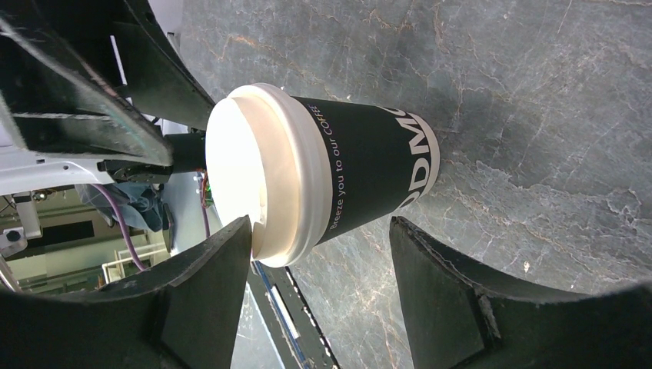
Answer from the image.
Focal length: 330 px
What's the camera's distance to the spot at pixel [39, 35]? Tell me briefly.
I'd say 6.0 inches.
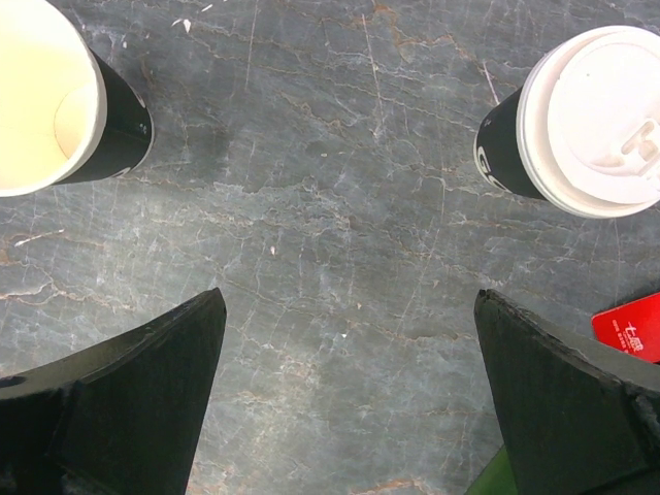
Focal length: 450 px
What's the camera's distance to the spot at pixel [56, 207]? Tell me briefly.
I'd say 12.1 inches.
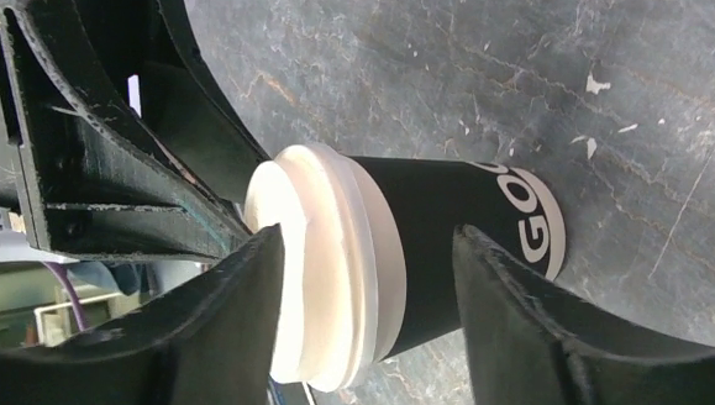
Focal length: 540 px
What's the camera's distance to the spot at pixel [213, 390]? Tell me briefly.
I'd say 3.2 inches.
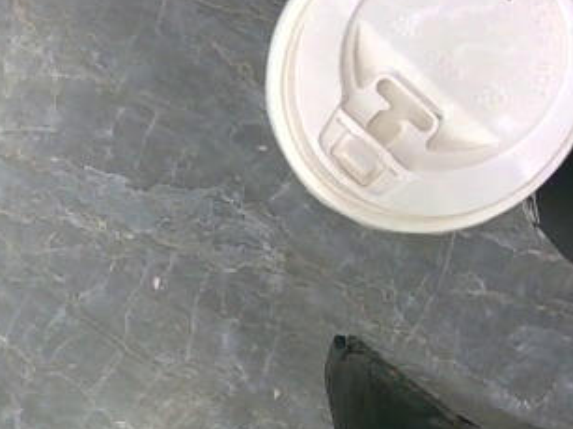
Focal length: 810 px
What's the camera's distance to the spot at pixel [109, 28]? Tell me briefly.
I'd say 13.6 inches.
